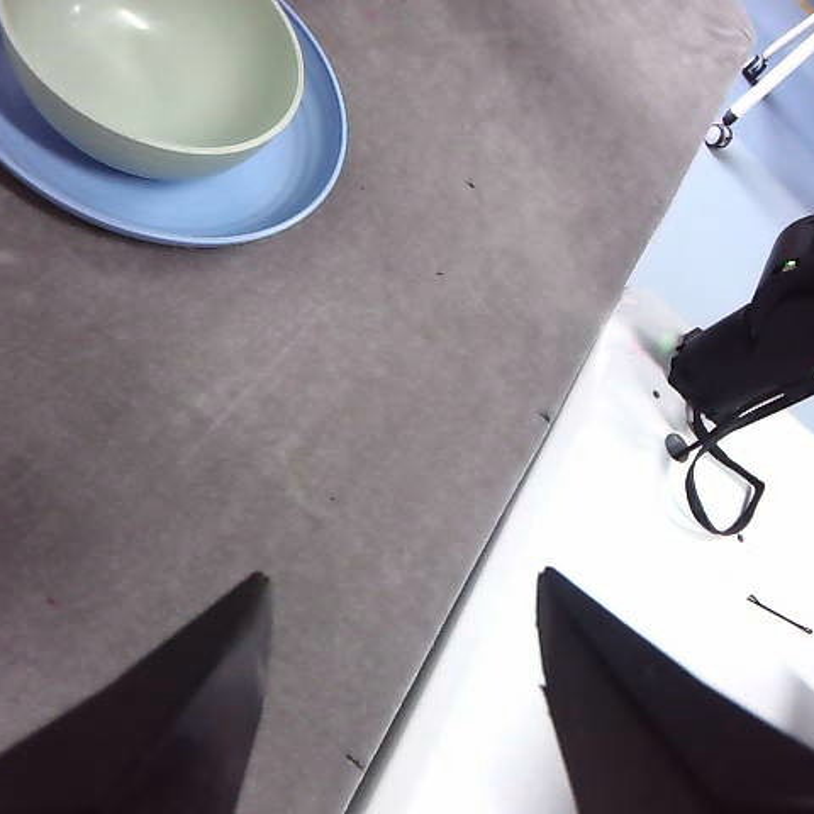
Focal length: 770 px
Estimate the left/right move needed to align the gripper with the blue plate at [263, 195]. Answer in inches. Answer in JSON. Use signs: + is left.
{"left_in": 3.0}
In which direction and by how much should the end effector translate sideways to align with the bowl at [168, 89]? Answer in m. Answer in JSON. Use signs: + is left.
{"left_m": 0.127}
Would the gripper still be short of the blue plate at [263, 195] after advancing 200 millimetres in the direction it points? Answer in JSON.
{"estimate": true}
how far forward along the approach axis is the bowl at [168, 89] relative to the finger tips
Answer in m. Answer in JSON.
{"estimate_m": 0.338}
